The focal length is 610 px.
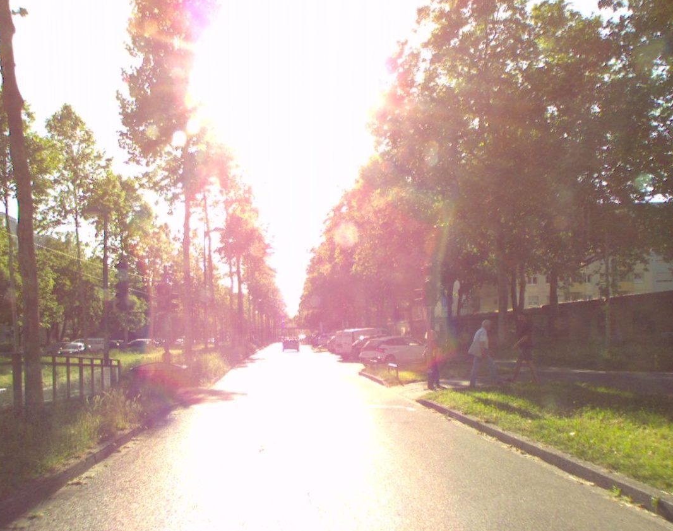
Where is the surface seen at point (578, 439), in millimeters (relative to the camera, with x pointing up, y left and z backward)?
(-2117, -2903, -7585)

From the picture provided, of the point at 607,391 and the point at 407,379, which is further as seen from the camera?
the point at 407,379

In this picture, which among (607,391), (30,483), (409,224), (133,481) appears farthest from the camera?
(409,224)

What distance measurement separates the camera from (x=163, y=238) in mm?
67485

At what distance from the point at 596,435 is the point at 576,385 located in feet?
20.0

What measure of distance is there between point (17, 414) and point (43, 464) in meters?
2.20

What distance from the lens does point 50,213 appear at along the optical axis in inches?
1791

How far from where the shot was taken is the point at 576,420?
8974 mm

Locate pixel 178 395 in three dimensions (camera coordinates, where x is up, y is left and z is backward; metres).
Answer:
(-3.08, 3.85, -14.24)

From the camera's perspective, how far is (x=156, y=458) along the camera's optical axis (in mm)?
7383

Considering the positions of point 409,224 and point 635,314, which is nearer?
point 409,224

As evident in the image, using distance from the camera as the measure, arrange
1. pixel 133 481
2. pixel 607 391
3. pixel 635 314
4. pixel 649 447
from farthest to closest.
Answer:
1. pixel 635 314
2. pixel 607 391
3. pixel 649 447
4. pixel 133 481

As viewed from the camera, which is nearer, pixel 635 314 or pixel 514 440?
pixel 514 440

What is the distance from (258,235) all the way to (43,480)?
2061 inches

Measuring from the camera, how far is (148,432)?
9.32m

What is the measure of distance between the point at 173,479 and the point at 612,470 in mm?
4538

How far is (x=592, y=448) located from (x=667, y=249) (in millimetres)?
33290

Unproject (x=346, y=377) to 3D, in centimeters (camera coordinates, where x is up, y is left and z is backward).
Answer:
(-416, -25, -2277)

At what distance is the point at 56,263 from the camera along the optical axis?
6931 centimetres

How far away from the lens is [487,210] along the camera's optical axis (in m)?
34.1

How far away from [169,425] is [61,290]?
65342 millimetres

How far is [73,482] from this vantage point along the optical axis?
5.97 metres

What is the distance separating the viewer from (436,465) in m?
7.06
